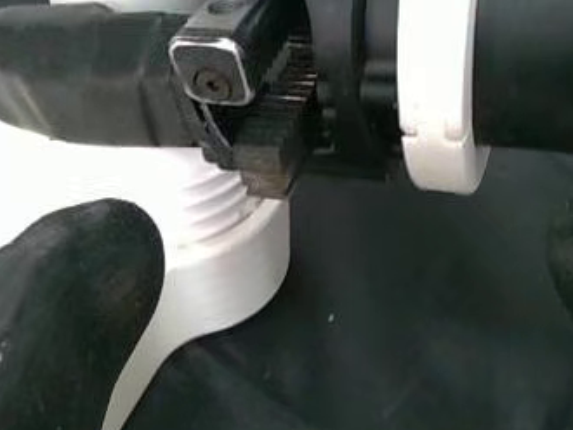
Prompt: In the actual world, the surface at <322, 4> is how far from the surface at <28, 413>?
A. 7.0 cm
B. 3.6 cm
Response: A

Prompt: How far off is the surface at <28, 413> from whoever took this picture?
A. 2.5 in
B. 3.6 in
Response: A

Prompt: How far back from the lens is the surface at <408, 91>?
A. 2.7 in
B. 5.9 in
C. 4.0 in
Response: C

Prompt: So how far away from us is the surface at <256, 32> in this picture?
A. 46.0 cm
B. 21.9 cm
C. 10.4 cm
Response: C

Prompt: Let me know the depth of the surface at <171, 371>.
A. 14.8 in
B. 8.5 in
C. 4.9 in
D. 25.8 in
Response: B

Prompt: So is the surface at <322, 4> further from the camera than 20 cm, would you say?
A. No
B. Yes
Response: A

